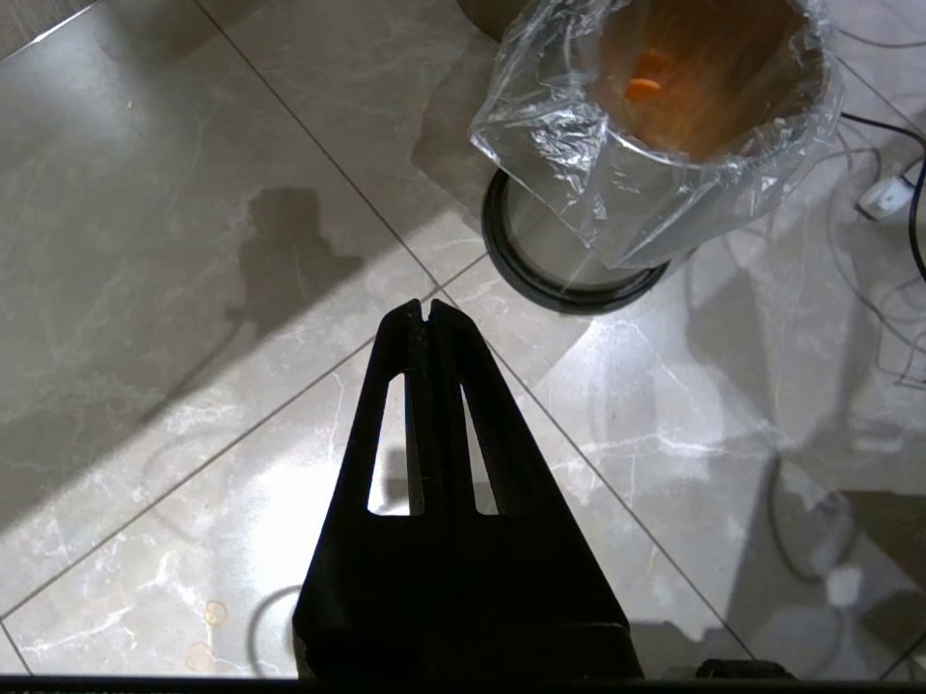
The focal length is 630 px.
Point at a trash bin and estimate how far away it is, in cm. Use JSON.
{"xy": [656, 121], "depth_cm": 66.0}
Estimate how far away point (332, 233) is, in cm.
76.7
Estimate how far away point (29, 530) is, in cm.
68.4
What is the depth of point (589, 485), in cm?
68.8
